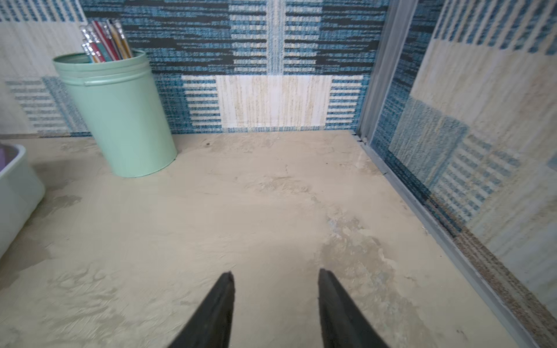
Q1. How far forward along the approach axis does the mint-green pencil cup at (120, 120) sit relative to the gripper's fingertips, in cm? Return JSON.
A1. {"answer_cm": 22.1}

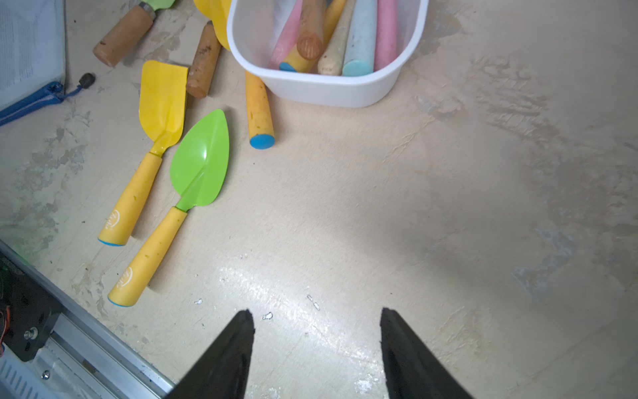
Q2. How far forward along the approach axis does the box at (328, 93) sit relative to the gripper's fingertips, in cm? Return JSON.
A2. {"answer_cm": 15.6}

